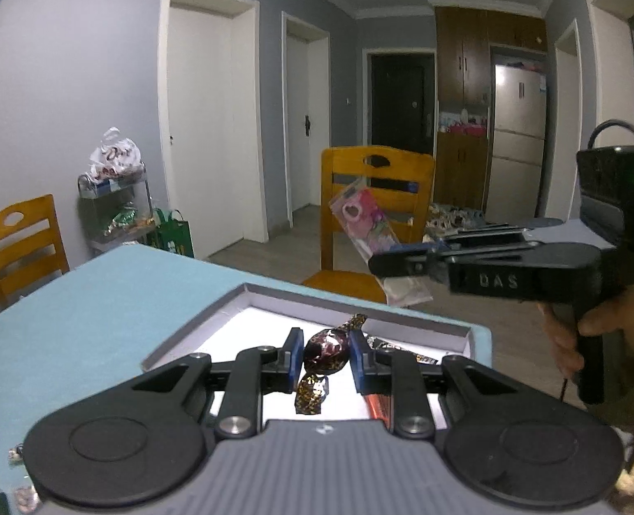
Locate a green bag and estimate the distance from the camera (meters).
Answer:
(175, 234), 1.602 meters

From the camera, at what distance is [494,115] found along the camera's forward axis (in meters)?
2.61

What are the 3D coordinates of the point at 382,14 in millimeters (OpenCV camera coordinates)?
(852, -3229, 3032)

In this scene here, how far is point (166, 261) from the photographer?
571 millimetres

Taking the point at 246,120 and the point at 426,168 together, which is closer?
the point at 426,168

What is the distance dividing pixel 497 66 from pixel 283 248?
296.7 centimetres

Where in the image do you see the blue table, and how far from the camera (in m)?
(91, 313), 0.395 m

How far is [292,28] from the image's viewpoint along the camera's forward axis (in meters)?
2.42

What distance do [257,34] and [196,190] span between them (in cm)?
134.5

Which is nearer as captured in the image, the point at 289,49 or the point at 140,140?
the point at 140,140

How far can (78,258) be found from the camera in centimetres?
120.5

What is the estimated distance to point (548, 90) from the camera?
2.25 metres

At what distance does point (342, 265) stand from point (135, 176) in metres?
1.53

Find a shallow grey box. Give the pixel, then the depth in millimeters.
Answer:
[203,325], 344 millimeters

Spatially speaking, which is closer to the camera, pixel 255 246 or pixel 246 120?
pixel 246 120

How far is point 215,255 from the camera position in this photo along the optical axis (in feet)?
7.70

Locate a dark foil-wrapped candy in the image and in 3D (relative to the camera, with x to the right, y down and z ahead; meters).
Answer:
(325, 352), at (0.004, 0.042, 0.130)

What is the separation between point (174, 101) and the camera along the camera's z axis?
1631 mm

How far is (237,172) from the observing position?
2389 mm

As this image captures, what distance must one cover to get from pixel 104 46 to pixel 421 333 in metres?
1.82

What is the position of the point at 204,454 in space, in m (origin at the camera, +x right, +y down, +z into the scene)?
(-0.022, 0.038, 0.047)
